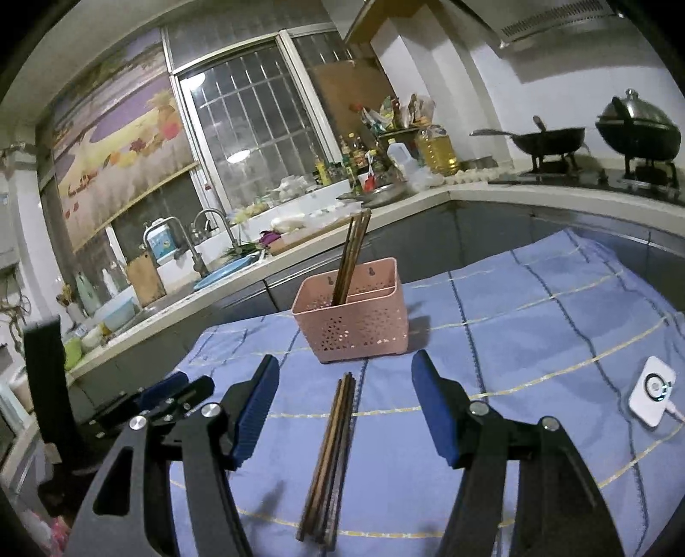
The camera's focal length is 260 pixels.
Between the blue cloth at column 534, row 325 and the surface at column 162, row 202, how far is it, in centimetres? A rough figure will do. About 165 centimetres, straight-line.
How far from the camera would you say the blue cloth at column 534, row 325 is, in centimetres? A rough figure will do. It's roughly 31 centimetres from the lens.
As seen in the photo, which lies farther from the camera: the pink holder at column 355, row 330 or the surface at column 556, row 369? The pink holder at column 355, row 330 is the farther one.
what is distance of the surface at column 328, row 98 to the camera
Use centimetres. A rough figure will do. Looks like 121 centimetres.
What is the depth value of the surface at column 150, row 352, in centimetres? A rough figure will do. The surface at column 150, row 352 sits about 77 centimetres away.
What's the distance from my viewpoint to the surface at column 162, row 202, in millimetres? It's about 1155 millimetres away.
